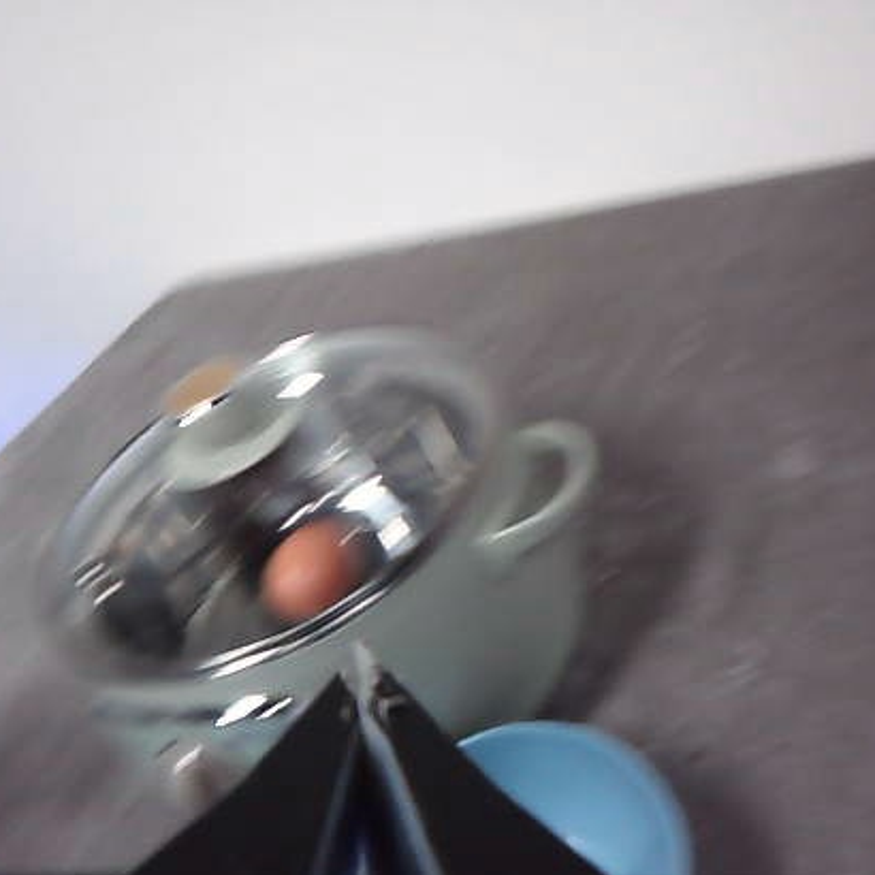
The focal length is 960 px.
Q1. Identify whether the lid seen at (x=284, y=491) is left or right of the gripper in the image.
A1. Left.

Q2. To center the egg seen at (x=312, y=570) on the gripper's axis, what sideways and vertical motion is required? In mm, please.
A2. It's 25 mm left and 127 mm down.

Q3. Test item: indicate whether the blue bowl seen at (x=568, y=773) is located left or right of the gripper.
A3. Right, judging by the image.

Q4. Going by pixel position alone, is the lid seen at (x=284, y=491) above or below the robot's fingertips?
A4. In the image, the lid seen at (x=284, y=491) is above the robot's fingertips.

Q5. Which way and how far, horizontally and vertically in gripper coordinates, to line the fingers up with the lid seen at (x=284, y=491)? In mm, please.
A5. It's 44 mm left and 115 mm down in the gripper's frame.

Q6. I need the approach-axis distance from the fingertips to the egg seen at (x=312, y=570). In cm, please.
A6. That'd be 31.5 cm.

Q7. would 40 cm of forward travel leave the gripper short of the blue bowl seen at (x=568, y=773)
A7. No.

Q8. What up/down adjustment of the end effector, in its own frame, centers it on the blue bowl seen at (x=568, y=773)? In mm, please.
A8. You'd move 165 mm down.

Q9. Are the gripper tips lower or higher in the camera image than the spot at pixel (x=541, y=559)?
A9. In the camera image, the gripper tips appear lower than the spot at pixel (x=541, y=559).

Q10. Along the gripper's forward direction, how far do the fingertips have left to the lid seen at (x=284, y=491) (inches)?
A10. 15.5 in more.

